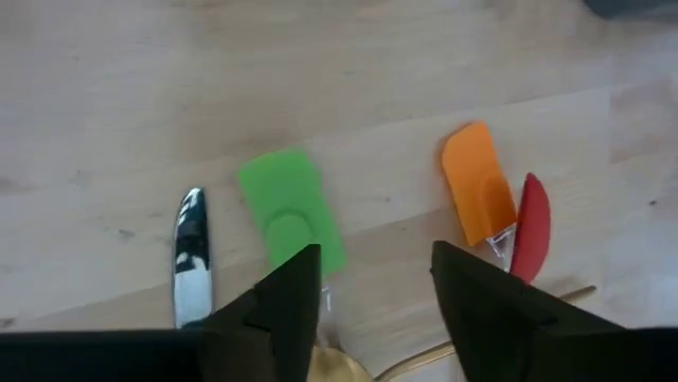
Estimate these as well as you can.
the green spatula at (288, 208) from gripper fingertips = 2.0 in
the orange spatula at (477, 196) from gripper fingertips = 3.5 in
